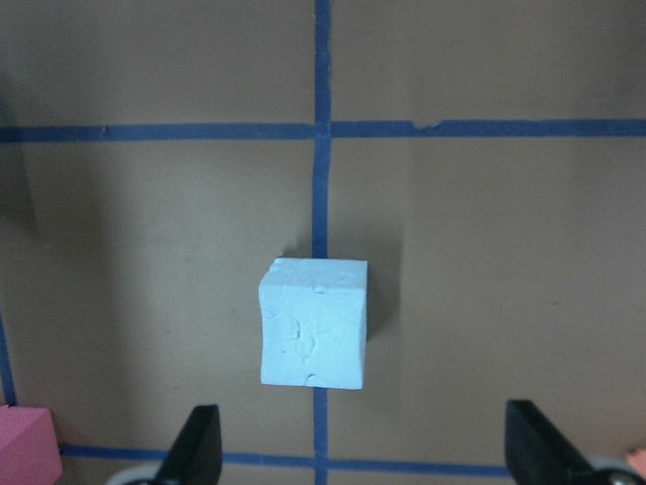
Distance of point (573, 429) relative to point (437, 412) (meters)?
Answer: That's roughly 0.092 meters.
Point (24, 155) to point (260, 196), how far (meters)?
Answer: It comes to 0.157 meters.
From the viewpoint of this shot, is point (573, 429) under 0.1 meters away? Yes or no?
Answer: no
Seen from the camera, which is farther off, point (437, 412) or point (368, 40)?
Answer: Point (437, 412) sits farther back.
Find the distance between point (260, 196) and the camera. In meters, please.
Answer: Its depth is about 0.296 meters.
